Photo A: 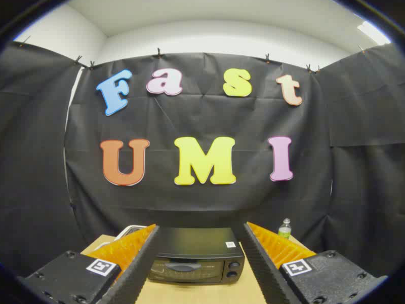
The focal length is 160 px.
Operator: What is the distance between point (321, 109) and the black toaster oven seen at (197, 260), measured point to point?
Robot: 51.2 inches.
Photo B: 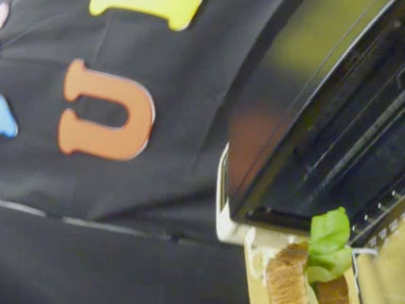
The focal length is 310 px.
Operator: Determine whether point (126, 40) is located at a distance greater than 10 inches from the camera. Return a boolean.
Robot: True
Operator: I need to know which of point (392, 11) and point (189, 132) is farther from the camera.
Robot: Point (189, 132).
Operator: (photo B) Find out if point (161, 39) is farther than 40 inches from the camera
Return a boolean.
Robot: False
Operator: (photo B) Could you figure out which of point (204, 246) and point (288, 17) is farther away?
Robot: Point (204, 246).
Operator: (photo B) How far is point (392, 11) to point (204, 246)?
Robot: 41.7 inches.
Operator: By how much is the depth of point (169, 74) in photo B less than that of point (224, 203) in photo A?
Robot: 5.5 inches.
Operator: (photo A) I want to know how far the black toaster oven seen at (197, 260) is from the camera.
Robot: 15.4 inches.
